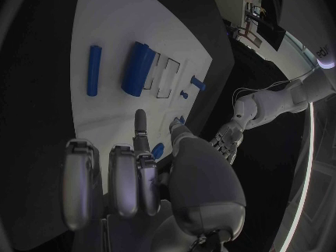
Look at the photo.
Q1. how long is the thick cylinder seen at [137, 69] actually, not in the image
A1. 6.0 centimetres

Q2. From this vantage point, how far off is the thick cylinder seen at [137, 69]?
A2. 12.8 centimetres

